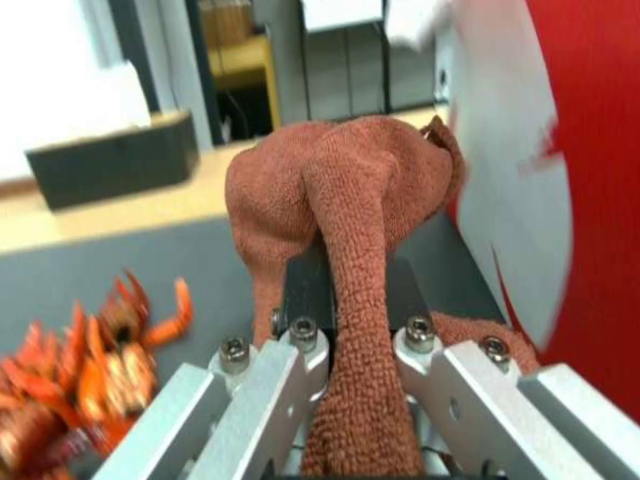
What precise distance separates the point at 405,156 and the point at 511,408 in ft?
0.34

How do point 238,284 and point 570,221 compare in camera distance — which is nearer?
point 570,221

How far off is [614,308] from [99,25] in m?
0.97

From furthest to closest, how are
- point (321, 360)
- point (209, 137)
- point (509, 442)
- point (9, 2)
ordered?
point (209, 137) → point (9, 2) → point (321, 360) → point (509, 442)

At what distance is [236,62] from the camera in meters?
2.00

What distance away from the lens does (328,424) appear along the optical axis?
8.7cm

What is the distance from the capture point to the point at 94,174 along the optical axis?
53.2 centimetres

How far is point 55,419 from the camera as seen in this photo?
0.20 m

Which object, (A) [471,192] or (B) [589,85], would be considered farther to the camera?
(A) [471,192]

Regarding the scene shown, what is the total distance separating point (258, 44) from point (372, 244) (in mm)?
2106

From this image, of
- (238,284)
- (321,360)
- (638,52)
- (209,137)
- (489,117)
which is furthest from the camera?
(209,137)

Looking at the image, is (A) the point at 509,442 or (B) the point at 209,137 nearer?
(A) the point at 509,442

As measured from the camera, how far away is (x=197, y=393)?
74 millimetres

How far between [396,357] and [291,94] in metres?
2.61

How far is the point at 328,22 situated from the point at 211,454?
238.7cm

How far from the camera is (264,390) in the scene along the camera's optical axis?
0.236ft

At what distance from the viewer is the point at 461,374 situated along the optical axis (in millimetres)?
73

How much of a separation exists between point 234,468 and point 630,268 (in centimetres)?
15.1

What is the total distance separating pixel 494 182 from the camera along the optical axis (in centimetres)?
20.9

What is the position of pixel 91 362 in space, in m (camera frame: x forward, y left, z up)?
(0.241, 0.160, -0.065)

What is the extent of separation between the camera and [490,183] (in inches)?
8.41

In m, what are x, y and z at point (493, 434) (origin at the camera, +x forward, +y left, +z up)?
(0.066, -0.032, -0.027)

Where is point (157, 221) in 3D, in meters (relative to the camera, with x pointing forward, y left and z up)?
(0.468, 0.219, 0.018)
